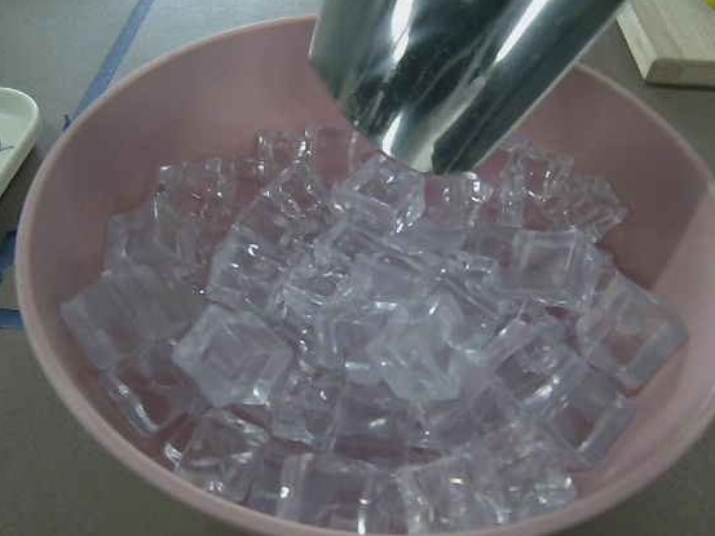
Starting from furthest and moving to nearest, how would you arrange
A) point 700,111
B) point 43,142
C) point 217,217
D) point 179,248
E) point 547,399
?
point 700,111 > point 43,142 > point 217,217 > point 179,248 > point 547,399

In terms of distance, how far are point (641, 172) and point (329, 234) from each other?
0.110m

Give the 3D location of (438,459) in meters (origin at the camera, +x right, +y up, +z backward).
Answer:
(0.023, -0.053, -0.166)

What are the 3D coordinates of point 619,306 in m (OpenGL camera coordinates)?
(0.082, -0.012, -0.188)

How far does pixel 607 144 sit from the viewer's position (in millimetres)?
220

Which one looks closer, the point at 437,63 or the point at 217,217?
the point at 437,63

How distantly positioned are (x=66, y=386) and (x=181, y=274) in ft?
0.237

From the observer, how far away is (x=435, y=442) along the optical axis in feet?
0.550

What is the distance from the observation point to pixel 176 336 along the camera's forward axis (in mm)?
174

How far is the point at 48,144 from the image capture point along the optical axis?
1.083 feet

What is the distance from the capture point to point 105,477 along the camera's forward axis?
212 mm

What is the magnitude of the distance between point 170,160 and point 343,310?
8.9 centimetres

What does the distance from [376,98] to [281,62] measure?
0.104 meters

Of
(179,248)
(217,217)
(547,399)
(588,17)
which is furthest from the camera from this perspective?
(217,217)

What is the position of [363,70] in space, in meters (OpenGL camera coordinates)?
(0.002, 0.047, -0.144)

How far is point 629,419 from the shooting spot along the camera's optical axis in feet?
0.559

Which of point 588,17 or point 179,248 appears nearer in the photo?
point 588,17

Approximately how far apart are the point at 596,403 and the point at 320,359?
0.081 meters

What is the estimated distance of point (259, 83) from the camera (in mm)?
236

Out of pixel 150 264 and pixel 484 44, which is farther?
pixel 150 264

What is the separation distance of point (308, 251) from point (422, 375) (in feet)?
0.207

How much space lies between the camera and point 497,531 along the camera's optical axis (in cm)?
11.8

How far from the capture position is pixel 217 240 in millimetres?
215
